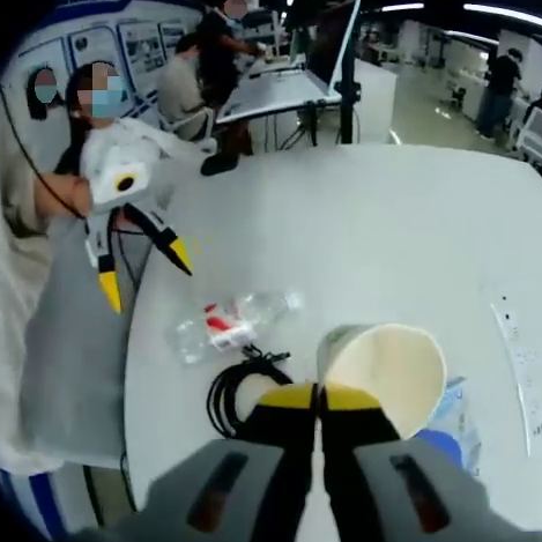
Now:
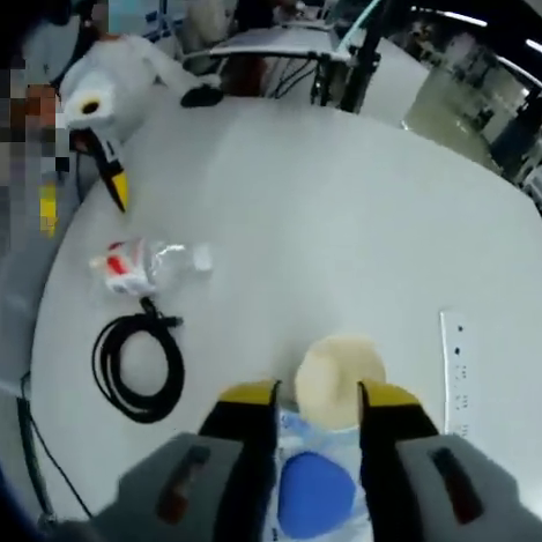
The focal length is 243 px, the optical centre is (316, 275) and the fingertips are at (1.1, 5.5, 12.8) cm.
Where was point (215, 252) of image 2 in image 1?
[294, 292]
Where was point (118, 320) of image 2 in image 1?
[225, 372]
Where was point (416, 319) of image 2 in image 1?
[467, 301]
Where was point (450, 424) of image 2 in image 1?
[519, 377]
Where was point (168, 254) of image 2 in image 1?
[253, 304]
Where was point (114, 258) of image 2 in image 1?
[214, 318]
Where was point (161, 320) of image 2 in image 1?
[270, 359]
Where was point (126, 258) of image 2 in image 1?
[227, 316]
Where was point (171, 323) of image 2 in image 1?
[278, 358]
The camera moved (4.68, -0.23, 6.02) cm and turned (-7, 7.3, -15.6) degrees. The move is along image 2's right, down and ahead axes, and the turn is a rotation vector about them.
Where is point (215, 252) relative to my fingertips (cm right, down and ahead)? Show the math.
In image 1: (294, 292)
Lens distortion: too large to triangulate
Estimated depth ~ 26.3 cm
Right of the camera ~ -11.7 cm
Down from the camera ~ -2.7 cm
From the fingertips = (right, down, depth) - fingertips = (-11.7, -2.7, 26.3) - (1.1, 5.5, 12.8) = (-12.8, -8.2, 13.5) cm
Would the fingertips close on that exact spot? no
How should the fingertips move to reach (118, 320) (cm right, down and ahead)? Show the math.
In image 1: (225, 372)
Lens distortion: too large to triangulate
Estimated depth ~ 19.0 cm
Right of the camera ~ -21.0 cm
Down from the camera ~ 4.8 cm
From the fingertips = (right, down, depth) - fingertips = (-21.0, 4.8, 19.0) - (1.1, 5.5, 12.8) = (-22.1, -0.7, 6.2) cm
Would the fingertips close on that exact spot? no
